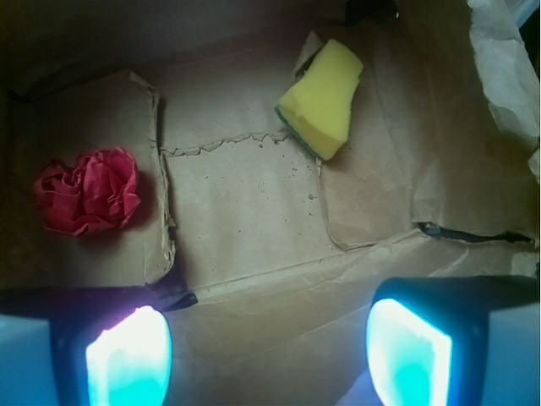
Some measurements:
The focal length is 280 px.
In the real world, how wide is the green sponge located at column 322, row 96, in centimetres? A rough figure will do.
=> 4 cm
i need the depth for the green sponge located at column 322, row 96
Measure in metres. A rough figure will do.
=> 0.16 m
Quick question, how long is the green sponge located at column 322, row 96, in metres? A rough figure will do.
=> 0.06 m
